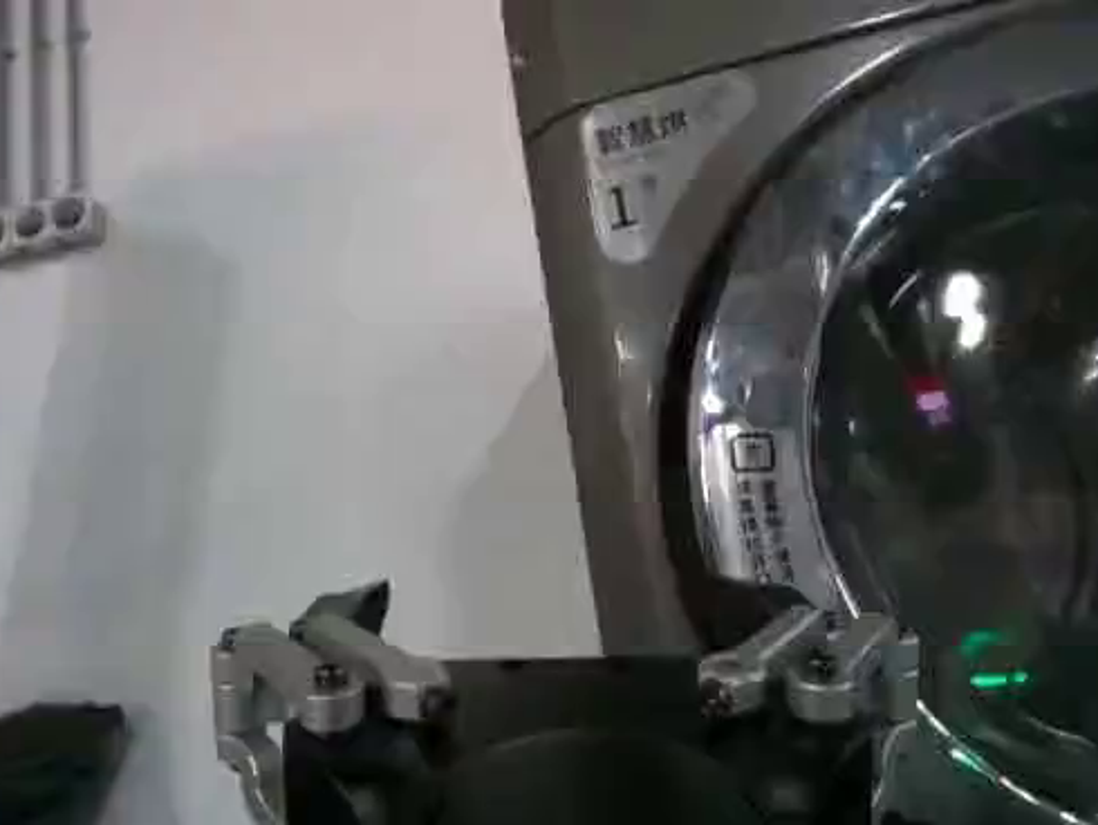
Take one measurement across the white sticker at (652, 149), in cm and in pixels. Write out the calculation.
Physical span ≈ 8.8 cm
Opposite edges: (595, 109), (692, 178)
Span in pixels = √((692 - 595)² + (178 - 109)²) = 119 px
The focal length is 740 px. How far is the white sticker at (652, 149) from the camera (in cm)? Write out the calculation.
Depth = focal length × physical span / span in pixels = 740 × 8.8 / 119 = 54.7 cm
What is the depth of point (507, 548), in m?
1.253
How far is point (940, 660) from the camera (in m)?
0.437
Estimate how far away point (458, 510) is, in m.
1.279
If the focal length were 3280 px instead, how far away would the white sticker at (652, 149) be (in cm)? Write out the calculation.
Depth = focal length × physical span / span in pixels = 3280 × 8.8 / 119 = 242.6 cm
